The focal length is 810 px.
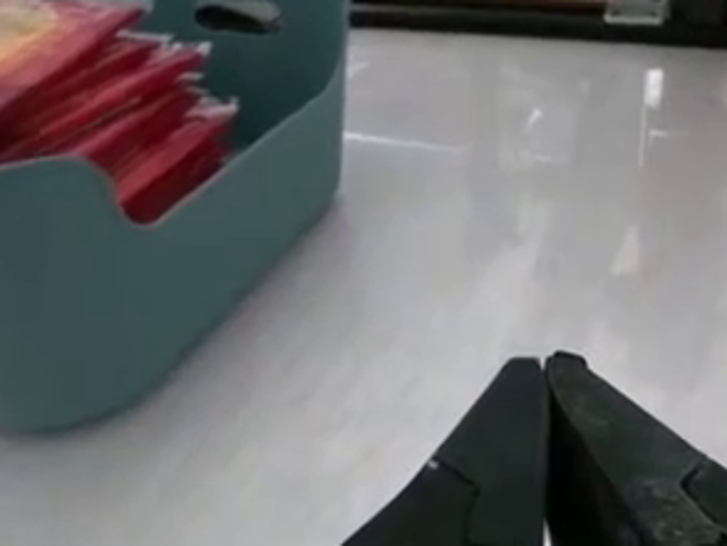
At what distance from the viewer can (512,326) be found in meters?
0.364

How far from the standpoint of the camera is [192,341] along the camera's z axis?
0.356m

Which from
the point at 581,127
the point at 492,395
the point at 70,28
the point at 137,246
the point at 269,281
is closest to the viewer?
the point at 492,395

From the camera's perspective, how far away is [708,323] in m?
0.349

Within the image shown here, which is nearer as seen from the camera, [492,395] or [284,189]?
[492,395]

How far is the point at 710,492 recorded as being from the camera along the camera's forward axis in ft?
0.210

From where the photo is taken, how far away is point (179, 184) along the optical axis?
0.401m

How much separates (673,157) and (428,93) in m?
0.201

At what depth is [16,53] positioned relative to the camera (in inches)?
13.17

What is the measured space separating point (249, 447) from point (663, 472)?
0.875ft

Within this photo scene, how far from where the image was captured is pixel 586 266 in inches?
15.54

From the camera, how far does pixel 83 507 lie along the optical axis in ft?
1.002

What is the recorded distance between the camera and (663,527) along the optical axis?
0.060m

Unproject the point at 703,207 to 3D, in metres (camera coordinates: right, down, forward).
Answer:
(0.191, -0.037, 0.431)

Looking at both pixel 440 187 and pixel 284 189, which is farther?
pixel 440 187

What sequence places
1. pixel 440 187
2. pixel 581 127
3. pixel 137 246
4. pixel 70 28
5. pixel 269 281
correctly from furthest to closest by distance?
pixel 581 127 → pixel 440 187 → pixel 269 281 → pixel 70 28 → pixel 137 246

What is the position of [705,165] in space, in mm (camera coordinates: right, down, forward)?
(211, -67, 472)

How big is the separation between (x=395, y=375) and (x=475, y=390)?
3.5 cm

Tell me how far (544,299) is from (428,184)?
0.134 metres

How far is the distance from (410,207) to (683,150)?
0.183 metres

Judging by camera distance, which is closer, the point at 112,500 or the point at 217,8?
the point at 112,500

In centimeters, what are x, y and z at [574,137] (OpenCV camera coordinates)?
(14.0, -9.0, 51.9)

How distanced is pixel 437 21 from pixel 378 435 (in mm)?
504
